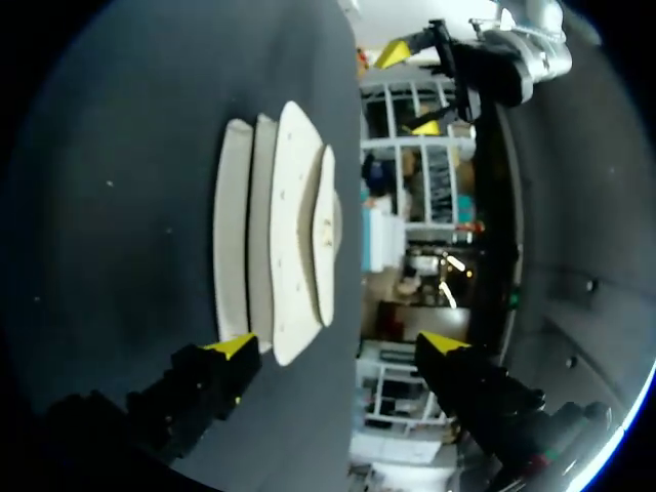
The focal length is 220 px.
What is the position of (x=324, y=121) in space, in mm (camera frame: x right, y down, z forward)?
(-23, -235, 332)

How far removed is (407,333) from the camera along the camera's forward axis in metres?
4.048

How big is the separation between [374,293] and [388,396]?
202.5 cm

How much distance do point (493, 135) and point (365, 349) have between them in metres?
4.535

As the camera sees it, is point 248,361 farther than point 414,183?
No

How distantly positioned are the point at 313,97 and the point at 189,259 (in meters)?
0.310

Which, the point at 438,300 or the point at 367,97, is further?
the point at 438,300

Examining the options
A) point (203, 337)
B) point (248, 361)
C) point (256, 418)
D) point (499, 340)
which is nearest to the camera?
point (248, 361)

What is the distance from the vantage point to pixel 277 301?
0.455ft

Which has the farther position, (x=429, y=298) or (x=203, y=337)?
(x=429, y=298)

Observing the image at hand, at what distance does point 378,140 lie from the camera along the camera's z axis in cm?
272.1

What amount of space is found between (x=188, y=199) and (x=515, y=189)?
420.8 cm

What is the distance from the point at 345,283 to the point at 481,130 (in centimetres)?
430.9

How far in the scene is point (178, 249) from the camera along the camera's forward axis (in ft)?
0.396

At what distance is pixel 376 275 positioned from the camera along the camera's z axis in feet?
13.658

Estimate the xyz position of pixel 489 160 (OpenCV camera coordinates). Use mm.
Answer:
(2755, -1711, 2970)

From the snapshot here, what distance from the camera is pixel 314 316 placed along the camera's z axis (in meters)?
0.194

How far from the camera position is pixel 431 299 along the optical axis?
12.533 feet

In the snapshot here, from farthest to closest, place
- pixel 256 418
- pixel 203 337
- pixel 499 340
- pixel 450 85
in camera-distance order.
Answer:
pixel 499 340 → pixel 450 85 → pixel 256 418 → pixel 203 337

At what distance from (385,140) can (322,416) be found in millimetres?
3090

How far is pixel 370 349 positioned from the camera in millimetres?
3300

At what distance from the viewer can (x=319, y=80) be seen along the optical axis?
30.0cm

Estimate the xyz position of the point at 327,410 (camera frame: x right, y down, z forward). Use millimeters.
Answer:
(-22, 342, 389)
